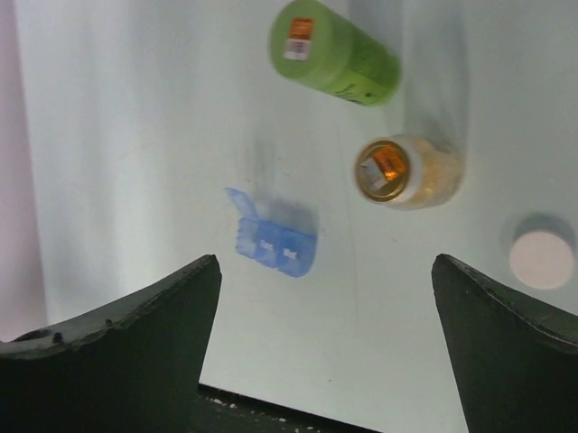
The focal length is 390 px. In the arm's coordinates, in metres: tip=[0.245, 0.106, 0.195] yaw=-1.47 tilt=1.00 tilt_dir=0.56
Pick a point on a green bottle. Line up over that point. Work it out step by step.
Green bottle: pixel (328, 56)
Going straight down, the gripper lands at: (460, 235)
Gap right in the image ≈ -0.048 m
Gap up in the image ≈ 0.112 m
Image right, in the arm's axes = (cos(yaw), sin(yaw)) = (cos(-1.47), sin(-1.47)) = (0.101, -0.995)
Image up, in the arm's axes = (-sin(yaw), cos(yaw)) = (0.995, 0.101)
Move = gap right * image right + gap up * image up = -0.048 * (0.101, -0.995) + 0.112 * (0.995, 0.101) = (0.107, 0.059) m
Target = tip + move = (0.245, 0.106) + (0.107, 0.059) = (0.352, 0.165) m
Length of the move = sqrt(0.107^2 + 0.059^2) = 0.122 m
Lined up to begin with (within 0.02 m)? 0.122 >= 0.02, so no
